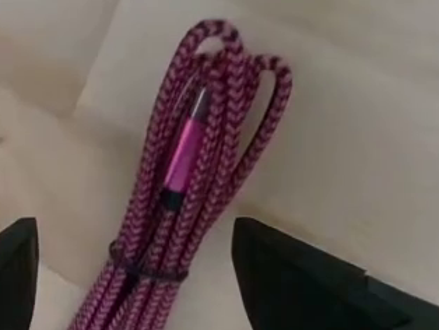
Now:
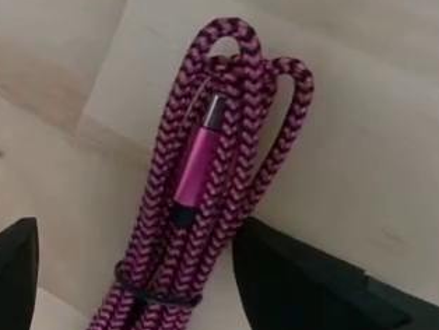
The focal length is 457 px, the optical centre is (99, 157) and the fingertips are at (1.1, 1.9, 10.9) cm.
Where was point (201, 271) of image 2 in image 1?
[187, 249]
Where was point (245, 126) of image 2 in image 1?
[228, 118]
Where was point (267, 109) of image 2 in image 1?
[250, 102]
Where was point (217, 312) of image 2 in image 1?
[201, 286]
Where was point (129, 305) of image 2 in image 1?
[122, 280]
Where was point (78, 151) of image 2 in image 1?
[74, 138]
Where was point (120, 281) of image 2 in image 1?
[114, 259]
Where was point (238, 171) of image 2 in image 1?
[222, 159]
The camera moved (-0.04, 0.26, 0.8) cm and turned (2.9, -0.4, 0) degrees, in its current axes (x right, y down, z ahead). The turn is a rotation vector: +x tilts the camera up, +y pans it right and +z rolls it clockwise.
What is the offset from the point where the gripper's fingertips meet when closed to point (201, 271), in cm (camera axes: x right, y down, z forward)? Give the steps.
In image 1: (187, 249)
Lens distortion: small
Corrected for the turn = (187, 249) rotated by (-2.9, 0.4, 0) degrees = (191, 273)
Parallax in x = 191 - 201 = -10 px
Pixels from centre = 191 - 99 = 92 px
Depth = (focal length * move right - pixels from centre * move ahead) / parallax = (457 * (-0.04) - 92 * 0.8) / (-10) = (-18.28 - 73.6) / (-10) = -91.88 / (-10) = 9.2 cm
Right of the camera = (x - centre x) * depth / focal length = (201 - 99) * 9.2 / 457 = 2.1 cm
Down from the camera = (y - centre y) * depth / focal length = (271 - 157) * 9.2 / 457 = 2.3 cm
From the fingertips = (right, down, depth) - fingertips = (2.1, 2.3, 9.2) - (1.1, 1.9, 10.9) = (1.0, 0.4, -1.7) cm
Between the fingers? yes
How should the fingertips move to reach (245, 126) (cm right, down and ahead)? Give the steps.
In image 1: (228, 118)
Lens distortion: small
Corrected for the turn = (228, 118) rotated by (-2.9, 0.4, 0) degrees = (231, 141)
Parallax in y = 141 - 126 = 15 px
Pixels from centre = 141 - 157 = -16 px
Depth = (focal length * move down - pixels from centre * move ahead) / parallax = (457 * 0.26 - (-16) * 0.8) / 15 = (118.82 - (-12.8)) / 15 = 131.62 / 15 = 8.8 cm
Right of the camera = (x - centre x) * depth / focal length = (245 - 99) * 8.8 / 457 = 2.8 cm
Down from the camera = (y - centre y) * depth / focal length = (126 - 157) * 8.8 / 457 = -0.6 cm
From the fingertips = (right, down, depth) - fingertips = (2.8, -0.6, 8.8) - (1.1, 1.9, 10.9) = (1.7, -2.5, -2.1) cm
Between the fingers? no
